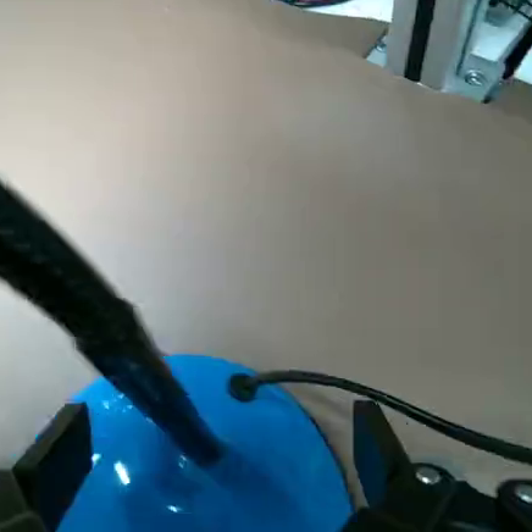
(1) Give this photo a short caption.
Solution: Shiny blue object near black gripper parts
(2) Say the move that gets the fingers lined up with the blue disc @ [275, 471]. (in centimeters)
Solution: Right by 1.7 centimetres / down by 2.7 centimetres
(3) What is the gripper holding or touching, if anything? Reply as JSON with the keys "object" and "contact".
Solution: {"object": "shiny, rounded blue object between the black gripper parts", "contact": "unclear from this view"}
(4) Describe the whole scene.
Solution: A shiny, rounded blue object sits at the bottom of the view between black gripper parts, with a thick black cable or tube and a thinner black cable in front of it. Behind it is a plain beige-grey surface. Part of a metal frame with bolts shows at the top right.
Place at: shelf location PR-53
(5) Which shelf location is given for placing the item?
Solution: PR-53
